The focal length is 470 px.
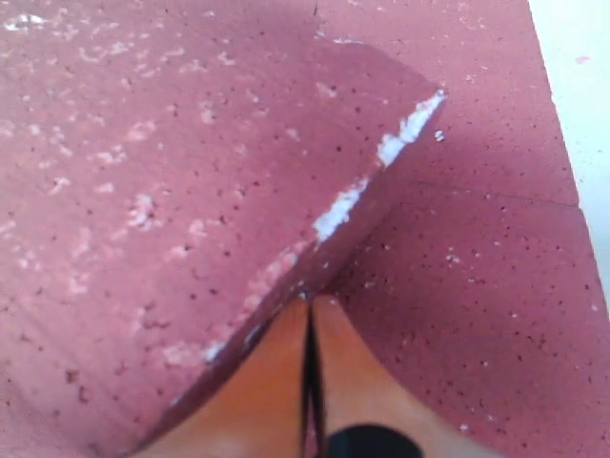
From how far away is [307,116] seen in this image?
0.413ft

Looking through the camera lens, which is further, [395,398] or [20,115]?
[20,115]

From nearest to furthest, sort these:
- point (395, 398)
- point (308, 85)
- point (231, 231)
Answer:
1. point (395, 398)
2. point (231, 231)
3. point (308, 85)

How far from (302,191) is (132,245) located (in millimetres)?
40

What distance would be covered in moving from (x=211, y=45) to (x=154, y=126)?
0.034 m

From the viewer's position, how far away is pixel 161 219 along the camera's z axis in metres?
0.105

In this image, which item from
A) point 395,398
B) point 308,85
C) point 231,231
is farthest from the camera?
point 308,85

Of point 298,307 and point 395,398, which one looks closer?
point 395,398

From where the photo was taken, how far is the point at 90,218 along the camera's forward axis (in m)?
0.104

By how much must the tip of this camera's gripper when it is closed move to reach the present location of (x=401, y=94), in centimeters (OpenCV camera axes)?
(2.6, -6.4, 1.5)

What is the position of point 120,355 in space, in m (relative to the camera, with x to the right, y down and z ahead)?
(-0.035, 0.028, 0.090)

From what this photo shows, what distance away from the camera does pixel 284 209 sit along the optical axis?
0.359 feet

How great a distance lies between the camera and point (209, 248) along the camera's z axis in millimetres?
103

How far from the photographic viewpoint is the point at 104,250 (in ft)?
0.331

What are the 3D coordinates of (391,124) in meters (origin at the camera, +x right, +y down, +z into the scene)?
(0.024, -0.023, 0.128)

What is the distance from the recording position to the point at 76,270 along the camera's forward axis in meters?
0.098

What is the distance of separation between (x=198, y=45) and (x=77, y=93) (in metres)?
0.036

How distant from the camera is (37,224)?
0.338 feet

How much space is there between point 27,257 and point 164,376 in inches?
1.55

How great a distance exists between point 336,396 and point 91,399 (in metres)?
0.047

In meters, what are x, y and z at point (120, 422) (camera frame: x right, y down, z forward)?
(-0.033, 0.039, 0.087)

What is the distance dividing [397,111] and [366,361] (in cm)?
7.3

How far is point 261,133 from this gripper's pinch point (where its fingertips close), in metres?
0.053

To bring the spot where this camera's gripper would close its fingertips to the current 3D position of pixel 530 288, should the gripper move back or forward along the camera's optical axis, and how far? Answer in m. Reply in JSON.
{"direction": "forward", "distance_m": 0.055}

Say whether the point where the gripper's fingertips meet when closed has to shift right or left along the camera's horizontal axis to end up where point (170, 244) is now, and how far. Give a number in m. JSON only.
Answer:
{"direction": "left", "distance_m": 0.031}

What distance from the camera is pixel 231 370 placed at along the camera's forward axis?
10.7 centimetres
